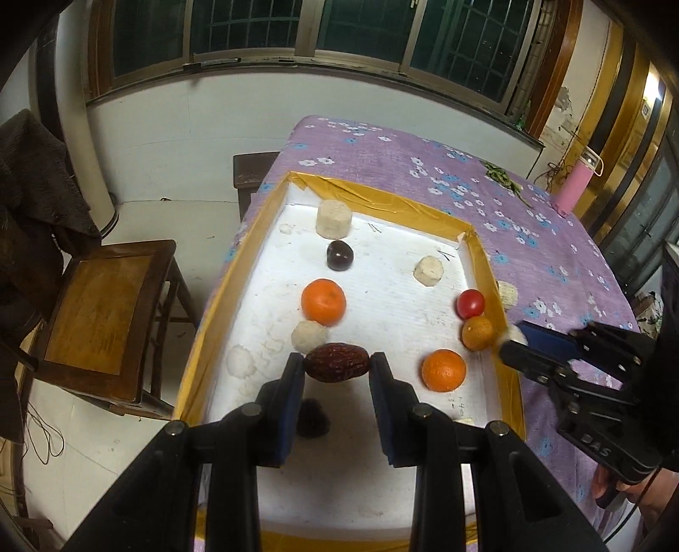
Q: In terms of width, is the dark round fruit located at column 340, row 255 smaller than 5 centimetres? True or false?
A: True
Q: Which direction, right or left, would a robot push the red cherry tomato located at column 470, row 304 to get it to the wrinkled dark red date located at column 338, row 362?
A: left
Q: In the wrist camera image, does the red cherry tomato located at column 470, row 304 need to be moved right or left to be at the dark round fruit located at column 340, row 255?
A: left
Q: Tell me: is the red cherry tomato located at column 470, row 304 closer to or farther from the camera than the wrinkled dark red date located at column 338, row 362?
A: farther
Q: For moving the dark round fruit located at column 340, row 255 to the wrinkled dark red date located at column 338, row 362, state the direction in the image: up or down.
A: down
